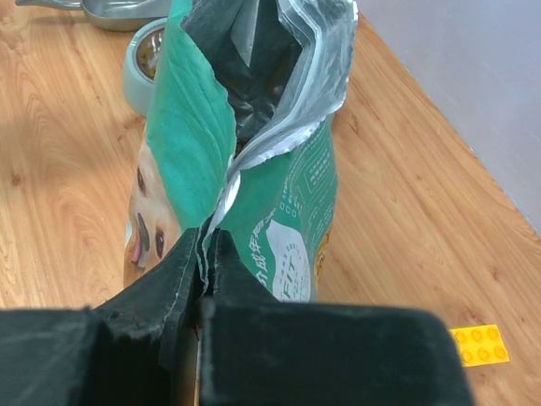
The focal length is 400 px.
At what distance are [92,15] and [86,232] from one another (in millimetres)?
332

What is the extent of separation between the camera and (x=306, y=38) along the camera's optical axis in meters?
0.163

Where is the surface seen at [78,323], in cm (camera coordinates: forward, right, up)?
(3.5, -1.8, -1.1)

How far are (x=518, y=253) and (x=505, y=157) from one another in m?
0.124

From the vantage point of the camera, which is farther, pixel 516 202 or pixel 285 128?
pixel 516 202

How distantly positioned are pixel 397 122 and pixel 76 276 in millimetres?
485

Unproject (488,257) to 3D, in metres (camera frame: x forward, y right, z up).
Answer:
(0.545, 0.272, -0.069)

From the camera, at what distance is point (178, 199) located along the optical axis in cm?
15.6

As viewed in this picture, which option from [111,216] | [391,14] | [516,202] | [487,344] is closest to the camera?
[487,344]

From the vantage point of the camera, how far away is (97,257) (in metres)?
0.454

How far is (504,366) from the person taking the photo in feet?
1.621

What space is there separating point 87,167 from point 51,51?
20.9 cm

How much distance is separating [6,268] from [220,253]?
17.04 inches

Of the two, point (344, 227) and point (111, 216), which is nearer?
point (111, 216)

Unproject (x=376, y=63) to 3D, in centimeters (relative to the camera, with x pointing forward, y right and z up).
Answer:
(64.7, 16.3, 21.9)

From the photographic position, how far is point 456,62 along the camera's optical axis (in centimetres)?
57.0

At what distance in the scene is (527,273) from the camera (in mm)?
546

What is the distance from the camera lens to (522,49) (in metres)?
0.491

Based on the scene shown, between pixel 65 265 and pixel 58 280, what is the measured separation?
19mm

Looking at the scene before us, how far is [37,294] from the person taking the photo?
1.396ft

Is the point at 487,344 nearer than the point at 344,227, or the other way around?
the point at 487,344

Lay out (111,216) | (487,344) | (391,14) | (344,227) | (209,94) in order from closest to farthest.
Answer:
(209,94)
(487,344)
(111,216)
(344,227)
(391,14)

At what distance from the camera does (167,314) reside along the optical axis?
7.4 cm
